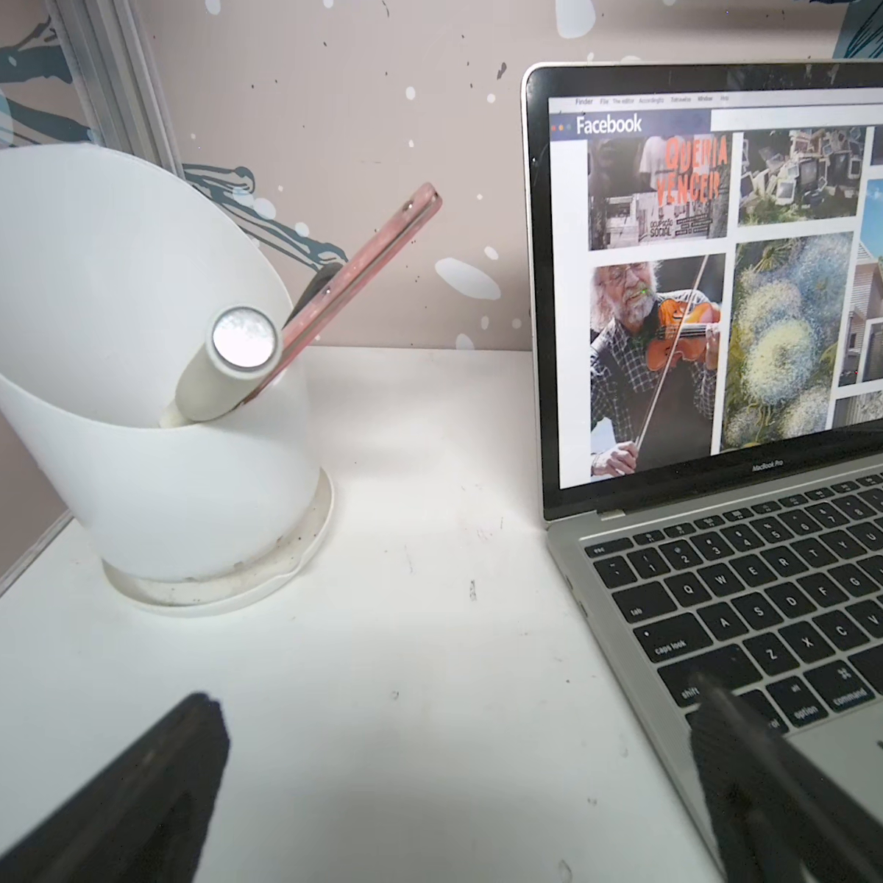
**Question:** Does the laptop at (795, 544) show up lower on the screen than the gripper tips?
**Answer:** no

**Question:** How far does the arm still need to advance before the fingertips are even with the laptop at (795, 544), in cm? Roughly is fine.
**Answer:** 15

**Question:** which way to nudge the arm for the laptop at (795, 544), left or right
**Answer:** right

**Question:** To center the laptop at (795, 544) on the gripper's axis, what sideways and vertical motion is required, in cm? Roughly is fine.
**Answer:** right by 18, then down by 8

